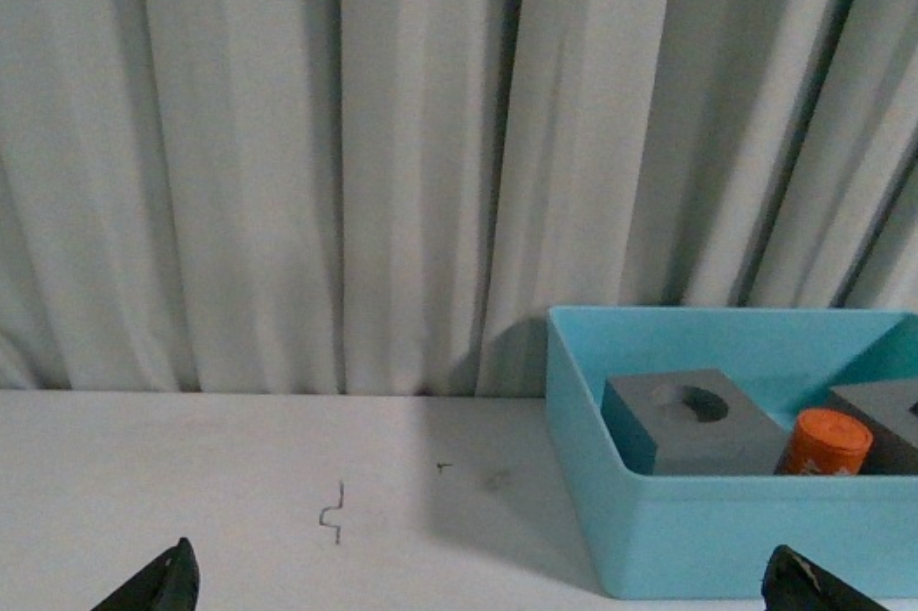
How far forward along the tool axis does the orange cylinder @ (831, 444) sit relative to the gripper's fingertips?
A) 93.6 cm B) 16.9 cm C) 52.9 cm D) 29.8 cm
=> D)
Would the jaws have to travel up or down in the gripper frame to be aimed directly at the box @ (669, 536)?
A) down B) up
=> A)
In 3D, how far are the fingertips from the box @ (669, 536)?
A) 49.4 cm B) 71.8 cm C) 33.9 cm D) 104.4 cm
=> C)
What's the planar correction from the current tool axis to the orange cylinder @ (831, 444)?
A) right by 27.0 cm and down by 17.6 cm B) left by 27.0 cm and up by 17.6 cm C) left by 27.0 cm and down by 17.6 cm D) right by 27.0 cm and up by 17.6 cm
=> A)
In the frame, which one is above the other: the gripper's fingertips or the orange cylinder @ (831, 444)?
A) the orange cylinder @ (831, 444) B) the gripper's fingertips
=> A)
